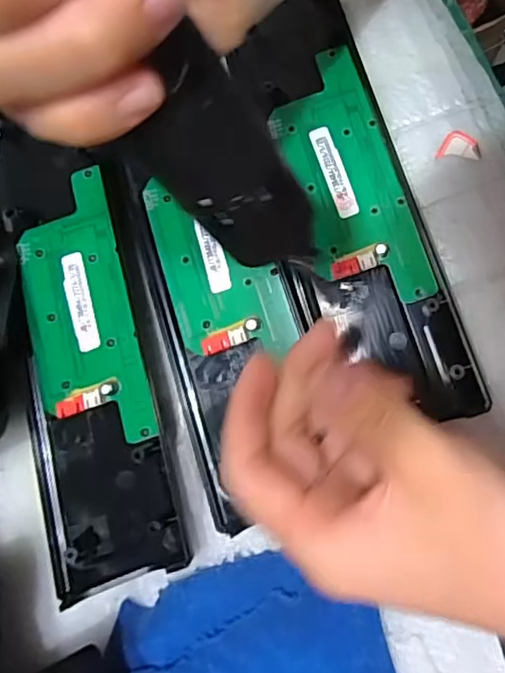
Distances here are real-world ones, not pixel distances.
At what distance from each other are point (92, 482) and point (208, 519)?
5.9cm

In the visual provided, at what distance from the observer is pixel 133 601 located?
297 millimetres

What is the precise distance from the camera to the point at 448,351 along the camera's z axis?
254 mm

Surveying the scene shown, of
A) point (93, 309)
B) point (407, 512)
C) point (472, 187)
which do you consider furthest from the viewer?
point (93, 309)

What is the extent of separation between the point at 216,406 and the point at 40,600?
0.12 meters

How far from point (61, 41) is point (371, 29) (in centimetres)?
22.6

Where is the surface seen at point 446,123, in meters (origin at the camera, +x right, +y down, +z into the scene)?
(0.102, -0.112, 0.260)

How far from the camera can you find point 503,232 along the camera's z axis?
0.25m

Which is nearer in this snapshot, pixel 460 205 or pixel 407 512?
pixel 407 512

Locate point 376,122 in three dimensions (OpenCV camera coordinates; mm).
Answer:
(63, -110, 257)

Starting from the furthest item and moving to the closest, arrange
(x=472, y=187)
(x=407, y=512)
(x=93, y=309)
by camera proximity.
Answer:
(x=93, y=309) → (x=472, y=187) → (x=407, y=512)

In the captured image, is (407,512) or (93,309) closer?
(407,512)

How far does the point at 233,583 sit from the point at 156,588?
3.6 cm

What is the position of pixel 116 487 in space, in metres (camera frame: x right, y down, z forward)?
(-0.058, 0.063, 0.298)

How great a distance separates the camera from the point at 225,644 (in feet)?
0.92

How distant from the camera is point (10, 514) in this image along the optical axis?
0.32m

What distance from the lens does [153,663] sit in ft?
0.93

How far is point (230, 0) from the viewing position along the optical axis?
0.14 metres

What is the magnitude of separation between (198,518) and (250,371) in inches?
3.84

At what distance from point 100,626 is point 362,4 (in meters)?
0.33

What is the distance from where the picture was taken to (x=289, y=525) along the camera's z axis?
7.69 inches

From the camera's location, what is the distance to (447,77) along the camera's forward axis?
10.21 inches

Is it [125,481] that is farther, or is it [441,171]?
[125,481]
